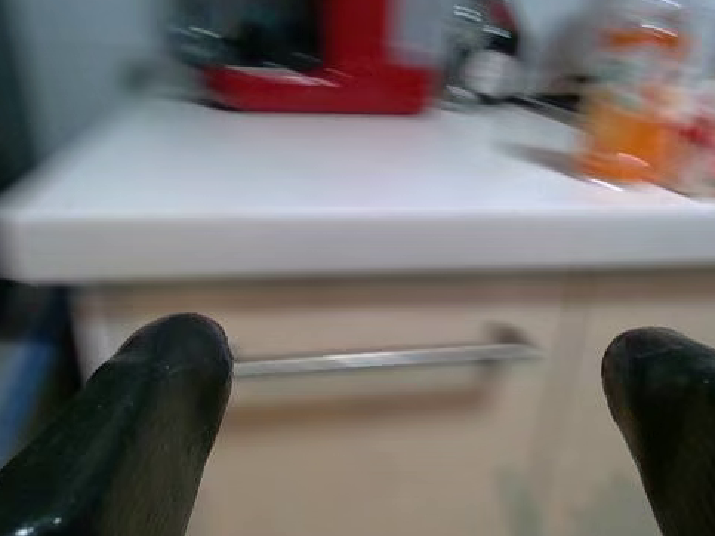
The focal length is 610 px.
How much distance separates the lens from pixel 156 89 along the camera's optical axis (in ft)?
2.83

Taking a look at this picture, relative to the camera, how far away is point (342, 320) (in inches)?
14.75

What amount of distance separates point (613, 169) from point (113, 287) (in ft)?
1.09

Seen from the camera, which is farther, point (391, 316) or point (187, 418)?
point (391, 316)

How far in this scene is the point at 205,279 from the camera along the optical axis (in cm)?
34.5

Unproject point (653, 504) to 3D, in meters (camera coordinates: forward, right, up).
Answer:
(0.086, 0.043, -0.035)

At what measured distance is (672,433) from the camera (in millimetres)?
80

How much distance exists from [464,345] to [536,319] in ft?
0.18

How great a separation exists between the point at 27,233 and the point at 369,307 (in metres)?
0.19

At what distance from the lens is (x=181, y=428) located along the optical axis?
0.08 m

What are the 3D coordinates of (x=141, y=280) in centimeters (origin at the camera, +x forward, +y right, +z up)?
(33.7, -12.0, -0.7)

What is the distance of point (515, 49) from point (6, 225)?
0.68 meters

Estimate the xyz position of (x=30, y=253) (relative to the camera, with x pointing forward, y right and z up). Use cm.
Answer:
(31.1, -16.7, 0.7)

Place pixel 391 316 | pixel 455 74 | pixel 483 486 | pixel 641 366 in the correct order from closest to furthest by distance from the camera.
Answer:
pixel 641 366
pixel 391 316
pixel 483 486
pixel 455 74

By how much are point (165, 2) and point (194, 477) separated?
3.021 feet

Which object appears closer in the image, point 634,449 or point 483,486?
point 634,449

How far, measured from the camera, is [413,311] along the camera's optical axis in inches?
15.12

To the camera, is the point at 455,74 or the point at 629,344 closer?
the point at 629,344

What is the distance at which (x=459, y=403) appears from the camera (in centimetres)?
42.5

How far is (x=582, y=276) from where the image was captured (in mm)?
409

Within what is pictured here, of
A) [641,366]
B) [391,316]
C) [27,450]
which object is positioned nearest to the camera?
[27,450]

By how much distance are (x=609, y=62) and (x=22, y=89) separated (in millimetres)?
807

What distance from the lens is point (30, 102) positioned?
0.89m
